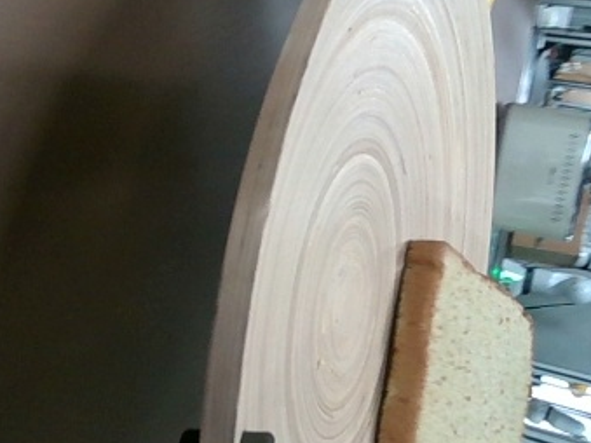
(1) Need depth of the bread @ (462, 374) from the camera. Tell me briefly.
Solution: I'd estimate 311mm.
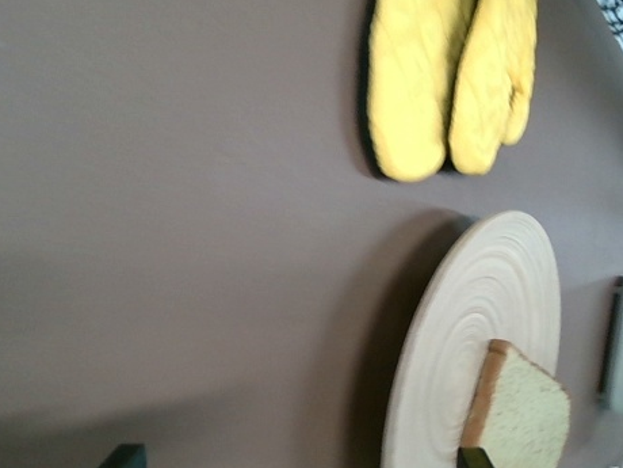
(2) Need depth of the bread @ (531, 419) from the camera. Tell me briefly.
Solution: I'd estimate 454mm.
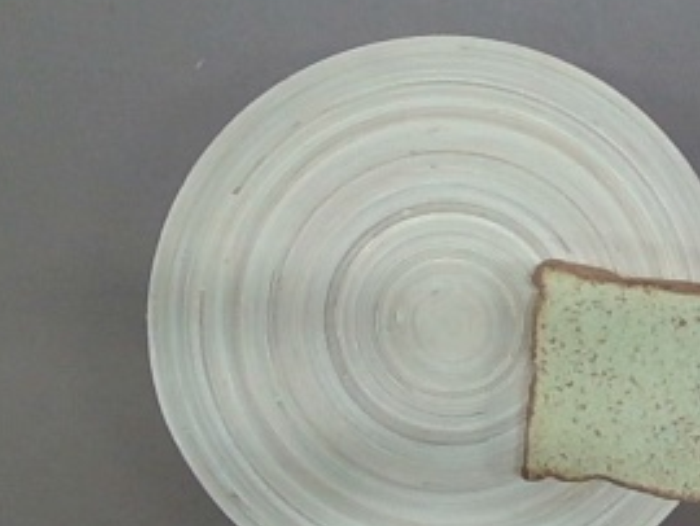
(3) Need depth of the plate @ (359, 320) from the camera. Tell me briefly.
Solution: I'd estimate 541mm.
